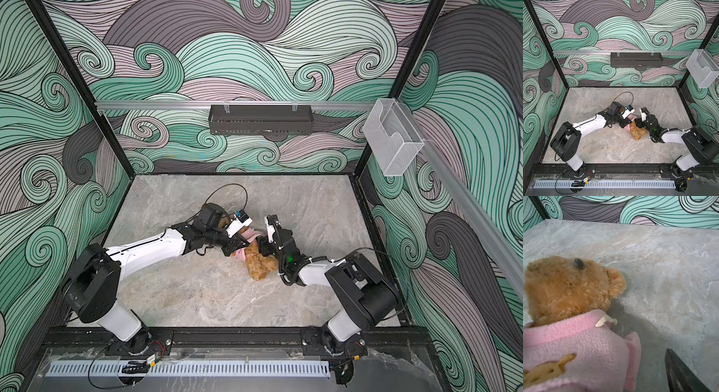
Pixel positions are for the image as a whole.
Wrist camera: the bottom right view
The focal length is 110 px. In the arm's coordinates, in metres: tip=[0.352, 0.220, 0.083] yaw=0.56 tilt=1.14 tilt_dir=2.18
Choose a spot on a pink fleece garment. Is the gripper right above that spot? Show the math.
Pink fleece garment: pixel (572, 349)
Spot straight below the gripper: (634, 367)
Gap right in the image ≈ -0.043 m
Gap up in the image ≈ 0.002 m
Image right, in the arm's axes = (cos(yaw), sin(yaw)) = (cos(0.56), sin(0.56)) = (0.847, 0.531)
Image up, in the arm's axes = (-sin(yaw), cos(yaw)) = (-0.531, 0.847)
Move = gap right · image right + gap up · image up = -0.043 · (0.847, 0.531) + 0.002 · (-0.531, 0.847) = (-0.037, -0.021) m
New position = tip + move = (0.352, 0.220) + (-0.037, -0.021) = (0.315, 0.199) m
Length of the move = √((-0.037)² + (-0.021)²) = 0.043 m
Lined up (within 0.02 m)? 0.043 ≥ 0.02, so no
